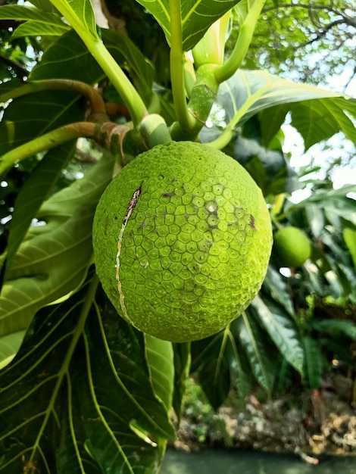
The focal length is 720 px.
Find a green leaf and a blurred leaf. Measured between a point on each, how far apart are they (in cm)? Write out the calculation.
Green leaf: at (35, 194), depth ~ 67.7 cm
Blurred leaf: at (213, 366), depth ~ 104.6 cm
Gap in the image plane ~ 29.5 cm
Depth gap = 104.6 - 67.7 = 36.9 cm
Straight-line distance = sqrt(gap in the image plane**2 + depth gap**2) = sqrt(29.5**2 + 36.9**2) = 47.2 cm
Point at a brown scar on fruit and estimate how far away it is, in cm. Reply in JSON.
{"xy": [120, 241], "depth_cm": 48.1}
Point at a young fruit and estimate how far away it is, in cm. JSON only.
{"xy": [181, 241], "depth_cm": 46.8}
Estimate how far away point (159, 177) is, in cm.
48.9
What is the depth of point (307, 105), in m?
0.666
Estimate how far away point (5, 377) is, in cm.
63.1
